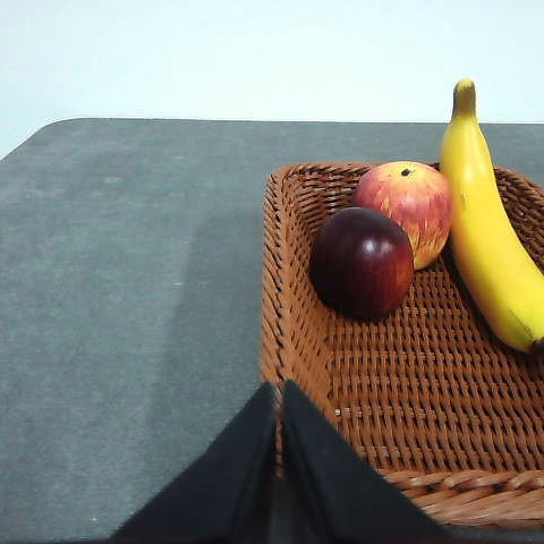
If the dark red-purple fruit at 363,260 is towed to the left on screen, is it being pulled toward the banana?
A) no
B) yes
A)

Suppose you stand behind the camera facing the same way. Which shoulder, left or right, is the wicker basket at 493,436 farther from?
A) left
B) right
A)

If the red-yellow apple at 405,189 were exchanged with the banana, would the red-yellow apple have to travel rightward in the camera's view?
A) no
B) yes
B)

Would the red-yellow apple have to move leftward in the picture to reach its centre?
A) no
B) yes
B)

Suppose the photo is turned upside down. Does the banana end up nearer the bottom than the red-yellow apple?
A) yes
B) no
B)

